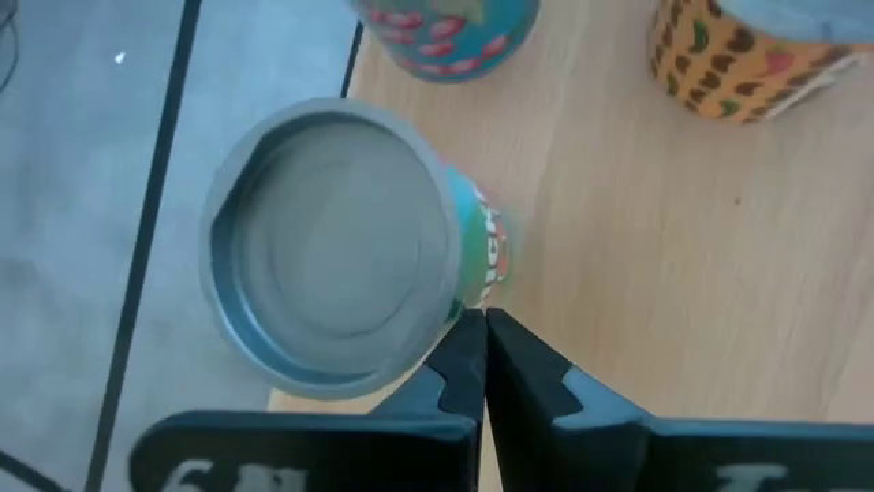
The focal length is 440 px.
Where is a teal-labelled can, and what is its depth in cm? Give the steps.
Location: (328, 274)
Endpoints: (238, 345), (429, 148)
Span in the image = √((429 − 238)² + (345 − 148)²) = 274 px
True span ≈ 6.3 cm
Depth = focal length × true span / span in the image = 440 × 6.3 / 274 = 10.1 cm
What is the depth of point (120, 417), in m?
1.577
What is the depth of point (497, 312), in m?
0.103
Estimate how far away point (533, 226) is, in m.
0.165
